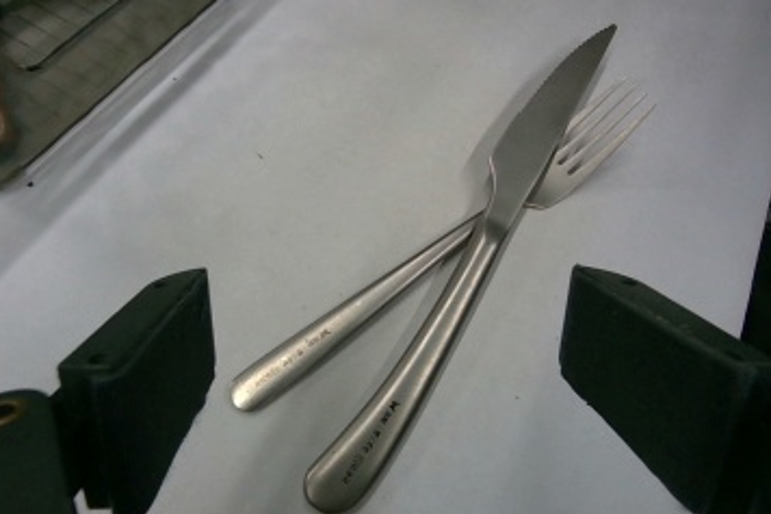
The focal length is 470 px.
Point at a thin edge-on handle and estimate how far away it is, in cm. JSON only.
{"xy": [269, 376], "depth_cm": 15.6}
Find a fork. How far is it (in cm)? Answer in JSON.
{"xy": [605, 124], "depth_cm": 21.0}
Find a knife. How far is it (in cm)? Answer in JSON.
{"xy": [343, 473], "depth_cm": 14.5}
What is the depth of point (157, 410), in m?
0.074
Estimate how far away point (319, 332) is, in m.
0.163
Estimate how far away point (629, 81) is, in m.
0.225
